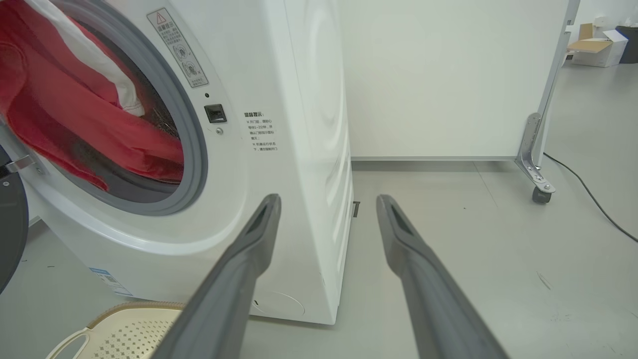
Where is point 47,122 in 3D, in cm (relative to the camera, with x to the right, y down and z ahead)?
(-39.2, -10.5, 34.1)

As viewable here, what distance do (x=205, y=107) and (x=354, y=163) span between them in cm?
90.8

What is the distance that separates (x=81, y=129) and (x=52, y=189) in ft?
0.756

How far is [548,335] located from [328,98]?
0.665 metres

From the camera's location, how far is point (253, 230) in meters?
0.091

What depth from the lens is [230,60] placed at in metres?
0.245

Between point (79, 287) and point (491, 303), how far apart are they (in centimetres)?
116.1

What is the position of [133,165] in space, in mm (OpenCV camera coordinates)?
(-278, -45, 371)

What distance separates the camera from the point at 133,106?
0.320m

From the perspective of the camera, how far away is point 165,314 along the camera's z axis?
48.8 centimetres

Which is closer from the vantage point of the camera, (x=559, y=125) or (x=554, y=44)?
(x=554, y=44)

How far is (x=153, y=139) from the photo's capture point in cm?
34.8

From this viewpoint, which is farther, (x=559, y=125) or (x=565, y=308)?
(x=559, y=125)

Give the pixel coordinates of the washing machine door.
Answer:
(9, 224)

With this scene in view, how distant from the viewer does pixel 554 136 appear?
3.644 ft

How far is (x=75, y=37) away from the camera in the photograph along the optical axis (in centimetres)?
23.8

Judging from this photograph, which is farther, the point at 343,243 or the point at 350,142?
the point at 350,142

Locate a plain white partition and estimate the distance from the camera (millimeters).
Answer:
(423,75), 792 millimeters

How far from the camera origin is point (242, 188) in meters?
0.345
